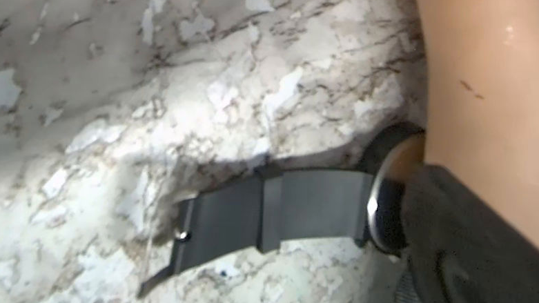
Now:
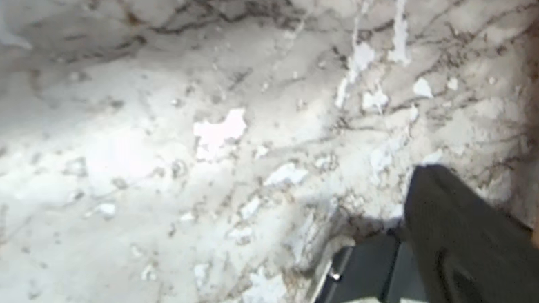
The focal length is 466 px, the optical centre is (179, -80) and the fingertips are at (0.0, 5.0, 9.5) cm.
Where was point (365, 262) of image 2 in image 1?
[224, 211]
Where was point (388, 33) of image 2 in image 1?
out of view
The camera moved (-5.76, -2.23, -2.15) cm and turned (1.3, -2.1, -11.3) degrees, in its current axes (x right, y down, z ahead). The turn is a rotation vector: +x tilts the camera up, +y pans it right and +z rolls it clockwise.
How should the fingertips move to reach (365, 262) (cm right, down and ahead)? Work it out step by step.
Same point in image 1: (224, 211)
Lens distortion: small
Without the rotation = (224, 211) rotated by (-1.3, 2.1, 11.3) degrees = (182, 231)
Shift in x = 182 - 365 = -183 px
Pixels from centre = 182 - 179 = 3 px
Depth = (focal length * move right - pixels from centre * move ahead) / shift = (466 * (-5.76) - 3 * (-2.15)) / (-183) = (-2684.16 - (-6.45)) / (-183) = -2677.71 / (-183) = 14.6 cm
Right of the camera ~ 5.8 cm
Down from the camera ~ 10.1 cm
From the fingertips = (right, down, depth) - fingertips = (5.8, 10.1, 14.6) - (0.0, 5.0, 9.5) = (5.8, 5.1, 5.1) cm
Between the fingers? no
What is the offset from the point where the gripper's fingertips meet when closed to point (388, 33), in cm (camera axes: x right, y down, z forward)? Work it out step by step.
Same point in image 1: out of view, so can't triangulate
Depth by eye ~ 14.3 cm
Right of the camera ~ 6.4 cm
Down from the camera ~ 3.3 cm
From the fingertips = (right, down, depth) - fingertips = (6.4, 3.3, 14.3) - (0.0, 5.0, 9.5) = (6.4, -1.7, 4.8) cm
Between the fingers? no
